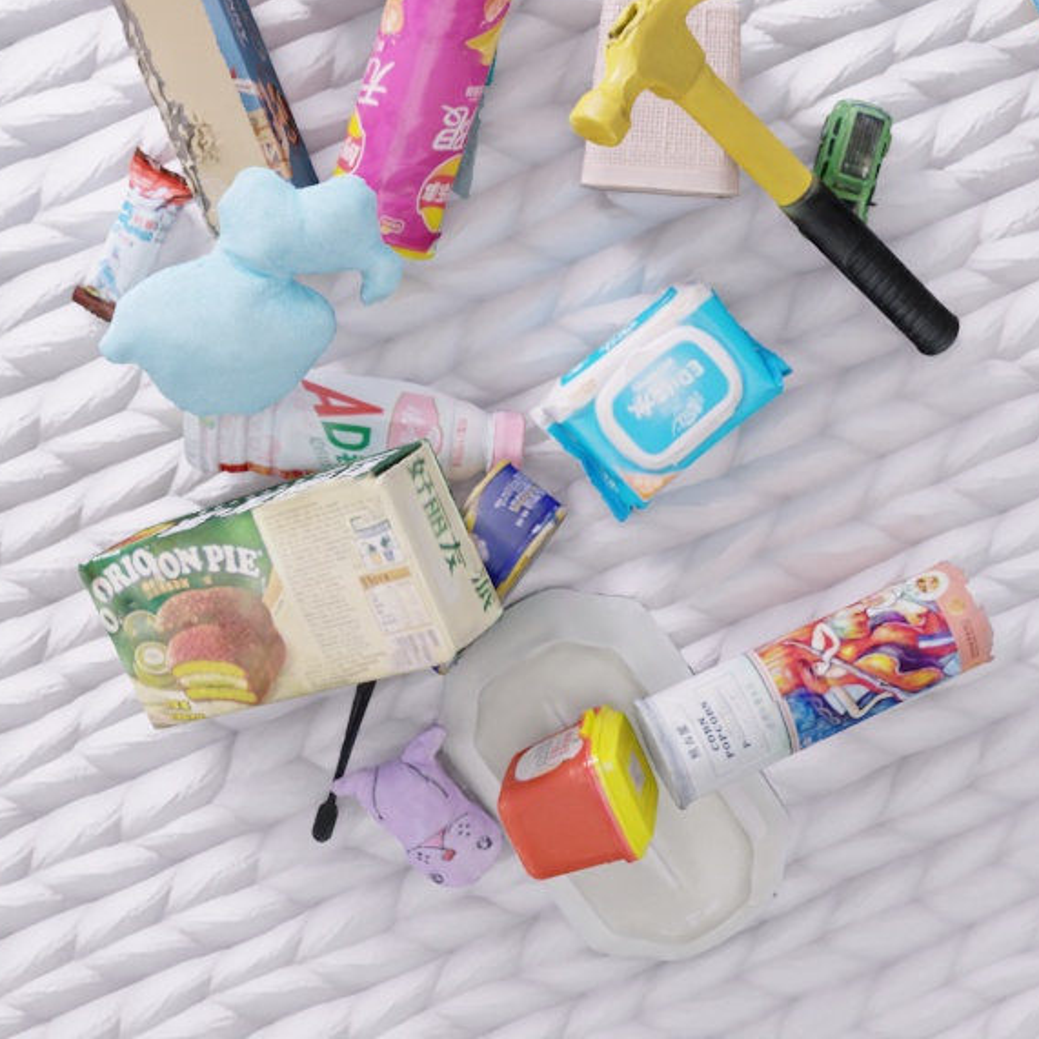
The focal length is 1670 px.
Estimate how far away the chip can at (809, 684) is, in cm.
101.4
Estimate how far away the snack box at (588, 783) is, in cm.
99.1
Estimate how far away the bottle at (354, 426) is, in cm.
99.9
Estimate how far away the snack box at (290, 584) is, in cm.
95.9
